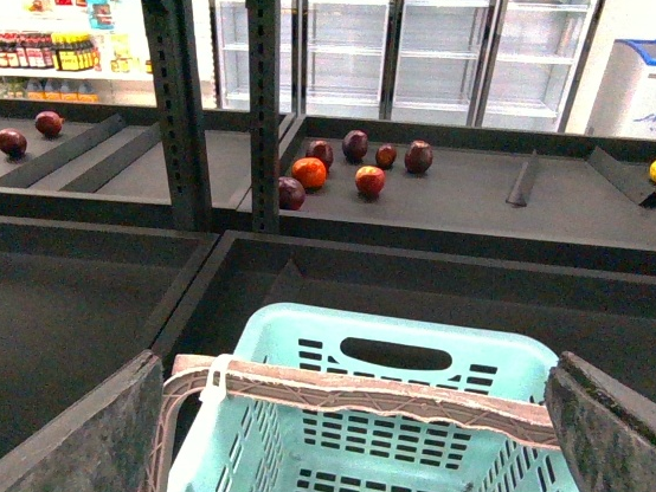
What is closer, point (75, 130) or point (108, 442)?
point (108, 442)

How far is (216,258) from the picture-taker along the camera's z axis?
0.791 meters

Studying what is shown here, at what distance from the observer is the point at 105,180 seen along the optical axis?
1.252 meters

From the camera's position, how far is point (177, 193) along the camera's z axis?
85.0cm

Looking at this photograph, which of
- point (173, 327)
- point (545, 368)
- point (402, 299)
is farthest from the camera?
point (402, 299)

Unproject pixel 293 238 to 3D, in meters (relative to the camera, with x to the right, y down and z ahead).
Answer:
(-0.064, -0.013, 0.861)

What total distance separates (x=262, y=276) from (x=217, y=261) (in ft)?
0.346

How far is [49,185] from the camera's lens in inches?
47.69

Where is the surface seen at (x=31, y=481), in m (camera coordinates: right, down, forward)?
(-0.041, 0.032, 0.062)

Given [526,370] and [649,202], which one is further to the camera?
[649,202]

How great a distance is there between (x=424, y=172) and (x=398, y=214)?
31.2 cm

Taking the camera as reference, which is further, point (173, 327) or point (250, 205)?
point (250, 205)

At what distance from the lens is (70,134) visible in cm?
155.8

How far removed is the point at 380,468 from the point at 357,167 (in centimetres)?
100.9

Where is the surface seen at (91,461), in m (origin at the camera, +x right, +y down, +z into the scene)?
(-0.038, 0.035, 0.073)

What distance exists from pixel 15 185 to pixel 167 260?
59.4 centimetres

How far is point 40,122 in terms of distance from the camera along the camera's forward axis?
149.1 cm

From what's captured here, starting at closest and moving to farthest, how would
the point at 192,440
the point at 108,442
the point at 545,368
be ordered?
the point at 108,442, the point at 192,440, the point at 545,368

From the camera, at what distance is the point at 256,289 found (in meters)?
0.823

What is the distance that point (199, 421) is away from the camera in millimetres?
323

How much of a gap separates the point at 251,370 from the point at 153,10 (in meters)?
0.597

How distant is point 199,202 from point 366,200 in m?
0.455

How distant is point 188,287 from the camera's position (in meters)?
0.727
